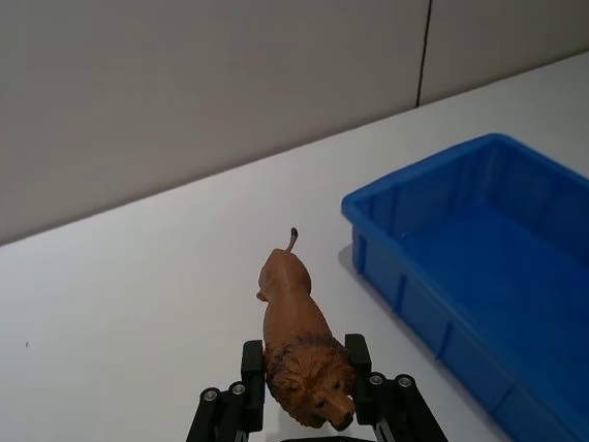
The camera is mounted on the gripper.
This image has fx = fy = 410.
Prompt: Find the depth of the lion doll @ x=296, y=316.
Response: About 7 inches

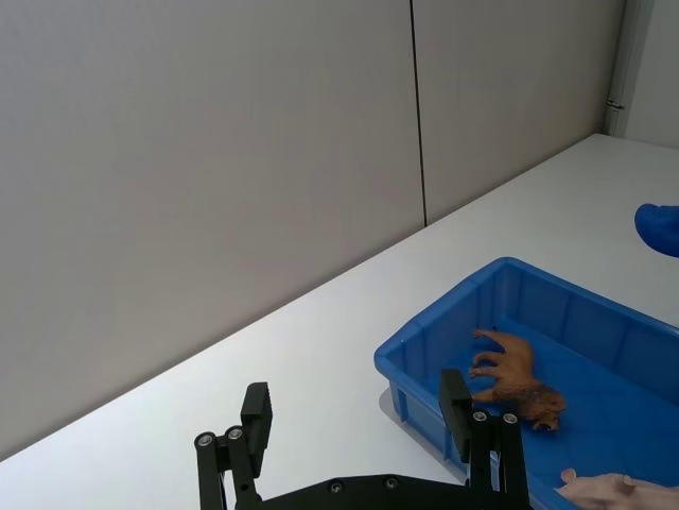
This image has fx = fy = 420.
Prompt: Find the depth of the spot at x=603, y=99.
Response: About 28 inches

